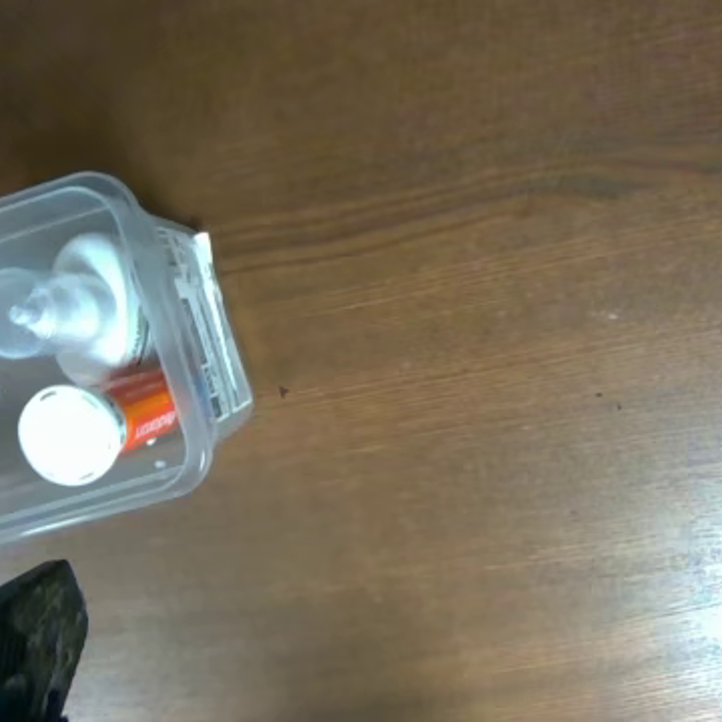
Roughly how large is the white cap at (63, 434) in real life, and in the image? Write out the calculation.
Actual size ~ 3.4 cm
Edges: (21, 420), (118, 452)
Size in pixels = sqrt((118 - 21)**2 + (452 - 420)**2) = 102 px
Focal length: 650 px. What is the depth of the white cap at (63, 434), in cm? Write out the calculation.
Depth = focal length * actual size / size in pixels = 650 * 3.4 / 102 = 21.7 cm
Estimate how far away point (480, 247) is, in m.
0.334
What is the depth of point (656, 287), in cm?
32.7
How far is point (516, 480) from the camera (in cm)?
34.5
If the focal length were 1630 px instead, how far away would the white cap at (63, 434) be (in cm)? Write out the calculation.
Depth = focal length * actual size / size in pixels = 1630 * 3.4 / 102 = 54.3 cm
